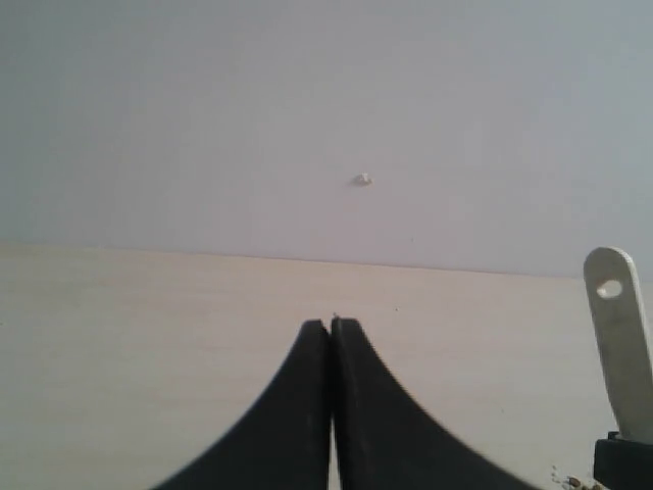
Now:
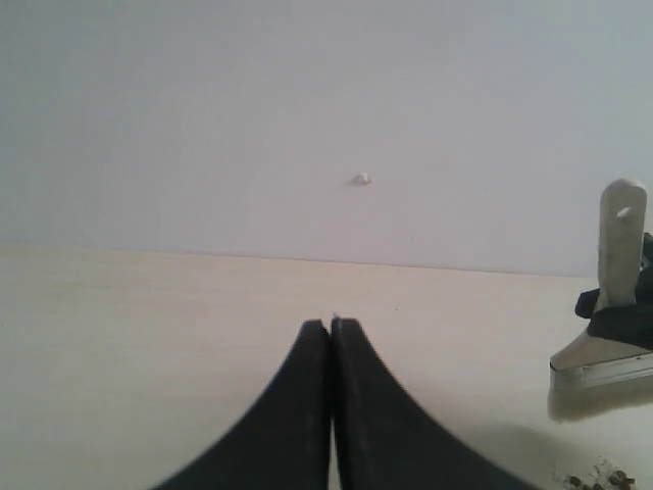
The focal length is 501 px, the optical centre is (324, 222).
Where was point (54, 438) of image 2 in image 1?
[56, 441]
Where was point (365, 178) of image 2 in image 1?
[366, 178]
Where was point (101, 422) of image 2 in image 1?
[102, 424]
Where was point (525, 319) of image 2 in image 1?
[526, 319]
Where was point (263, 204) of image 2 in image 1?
[264, 205]
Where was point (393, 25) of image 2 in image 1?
[393, 25]
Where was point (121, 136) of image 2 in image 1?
[122, 138]
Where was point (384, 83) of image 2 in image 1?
[384, 84]
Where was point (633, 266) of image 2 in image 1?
moved
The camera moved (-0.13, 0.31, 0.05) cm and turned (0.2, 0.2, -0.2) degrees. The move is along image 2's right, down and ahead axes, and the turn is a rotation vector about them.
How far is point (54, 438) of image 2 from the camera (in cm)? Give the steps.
Same point in image 1: (56, 441)
Lens distortion: small
Without the rotation = (56, 441) rotated by (-0.2, -0.2, 0.2) degrees = (53, 443)
Parallax in y = 443 - 438 = 5 px, too small to triangulate
Estimated depth ≈ 33.7 cm
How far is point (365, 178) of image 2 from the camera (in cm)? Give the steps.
Same point in image 1: (366, 178)
Lens distortion: small
Without the rotation = (366, 178) rotated by (-0.2, -0.2, 0.2) degrees = (364, 180)
Parallax in y = 180 - 178 = 2 px, too small to triangulate
Estimated depth ≈ 58.5 cm
